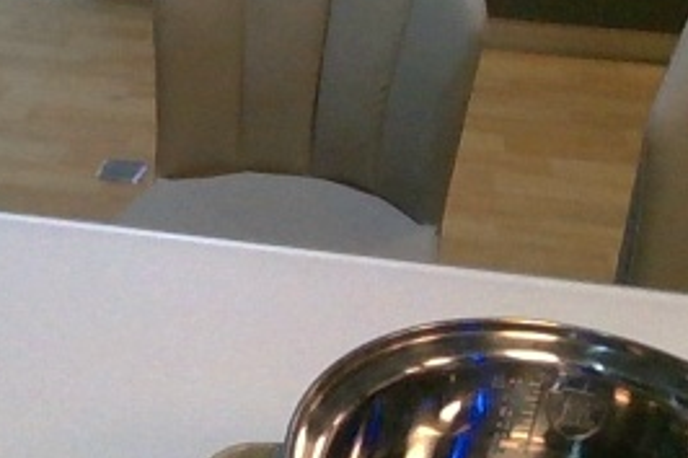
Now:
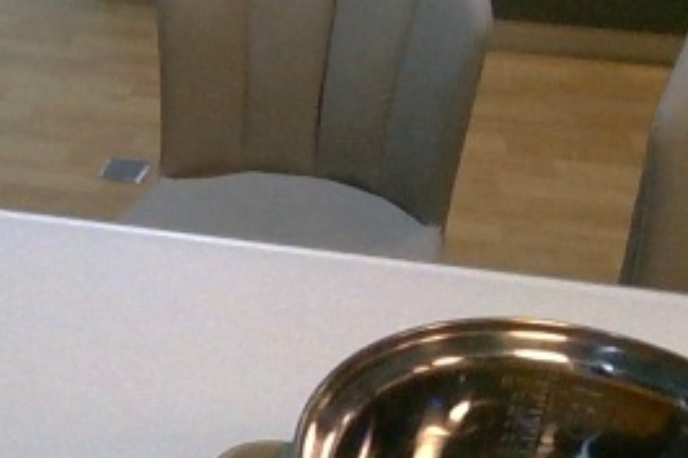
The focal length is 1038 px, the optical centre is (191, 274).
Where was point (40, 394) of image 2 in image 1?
[34, 396]
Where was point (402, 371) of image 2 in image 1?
[393, 372]
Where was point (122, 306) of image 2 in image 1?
[117, 307]
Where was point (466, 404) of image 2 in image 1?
[457, 405]
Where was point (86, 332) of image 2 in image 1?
[80, 334]
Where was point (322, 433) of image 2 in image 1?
[312, 434]
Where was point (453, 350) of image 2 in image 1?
[445, 351]
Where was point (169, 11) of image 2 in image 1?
[164, 12]
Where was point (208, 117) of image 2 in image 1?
[203, 118]
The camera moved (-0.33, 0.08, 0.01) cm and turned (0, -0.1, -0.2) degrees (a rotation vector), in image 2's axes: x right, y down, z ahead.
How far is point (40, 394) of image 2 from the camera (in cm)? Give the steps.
In image 1: (34, 396)
Lens distortion: small
Without the rotation = (34, 396) rotated by (0, 0.1, 0.2) degrees = (35, 395)
Parallax in x = 35 − 40 = -5 px, too small to triangulate
Depth ≈ 69.8 cm
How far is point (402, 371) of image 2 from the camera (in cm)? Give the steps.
In image 1: (393, 372)
Lens distortion: small
Without the rotation = (393, 372) rotated by (0, 0.1, 0.2) degrees = (395, 373)
Parallax in x = 395 − 402 = -7 px, too small to triangulate
Depth ≈ 48.7 cm
